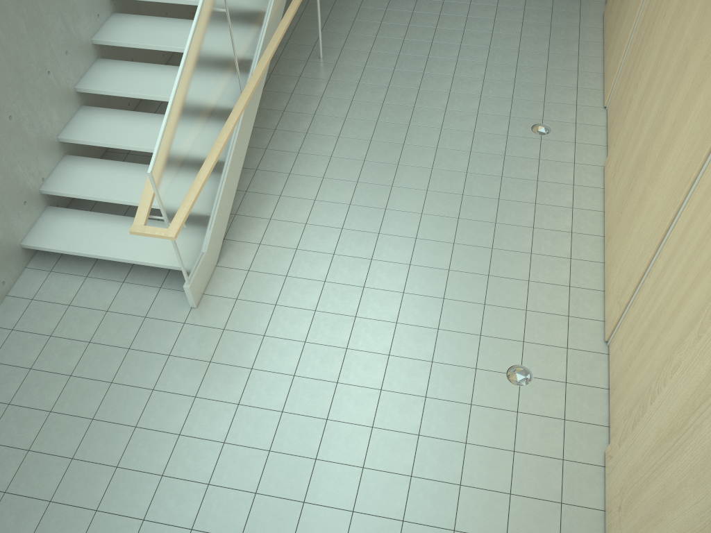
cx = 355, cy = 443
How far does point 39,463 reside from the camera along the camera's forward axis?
397 cm

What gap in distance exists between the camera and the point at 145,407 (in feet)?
13.7

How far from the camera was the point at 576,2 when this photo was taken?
278 inches

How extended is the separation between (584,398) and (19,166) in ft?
15.4

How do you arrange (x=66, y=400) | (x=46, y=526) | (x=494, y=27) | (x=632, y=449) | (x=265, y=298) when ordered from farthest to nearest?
1. (x=494, y=27)
2. (x=265, y=298)
3. (x=66, y=400)
4. (x=46, y=526)
5. (x=632, y=449)

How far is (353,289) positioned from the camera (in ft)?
15.5

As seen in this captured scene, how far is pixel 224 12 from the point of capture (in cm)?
430

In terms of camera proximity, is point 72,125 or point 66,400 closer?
point 66,400

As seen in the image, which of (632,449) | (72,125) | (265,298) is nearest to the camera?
(632,449)

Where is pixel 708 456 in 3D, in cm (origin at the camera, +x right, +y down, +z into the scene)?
(150, 6, 250)

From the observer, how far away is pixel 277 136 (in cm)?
580

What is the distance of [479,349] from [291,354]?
141cm

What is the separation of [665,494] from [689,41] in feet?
9.64

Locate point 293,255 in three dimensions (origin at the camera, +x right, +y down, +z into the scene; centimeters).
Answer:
(-52, -157, 494)

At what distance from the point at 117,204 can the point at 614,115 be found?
469 centimetres

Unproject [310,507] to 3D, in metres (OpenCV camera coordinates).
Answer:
(-0.29, 0.41, 3.77)

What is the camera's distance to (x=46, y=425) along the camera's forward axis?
13.5 ft

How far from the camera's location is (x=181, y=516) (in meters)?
3.75

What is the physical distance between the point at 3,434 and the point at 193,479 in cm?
142

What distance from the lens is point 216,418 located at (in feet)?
13.5

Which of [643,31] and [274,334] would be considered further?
[643,31]

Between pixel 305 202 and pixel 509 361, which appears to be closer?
pixel 509 361

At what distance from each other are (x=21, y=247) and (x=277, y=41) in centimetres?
277
